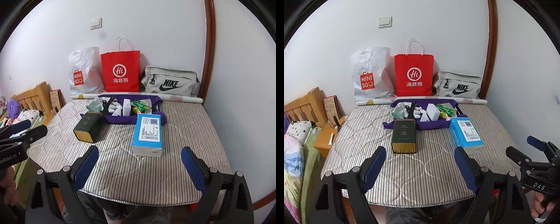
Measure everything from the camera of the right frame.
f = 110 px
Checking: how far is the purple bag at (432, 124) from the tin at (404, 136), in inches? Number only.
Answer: 5.9
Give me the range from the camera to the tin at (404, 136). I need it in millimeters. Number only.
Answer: 337
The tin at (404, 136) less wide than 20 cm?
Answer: Yes
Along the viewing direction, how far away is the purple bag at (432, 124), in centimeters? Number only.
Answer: 44.0
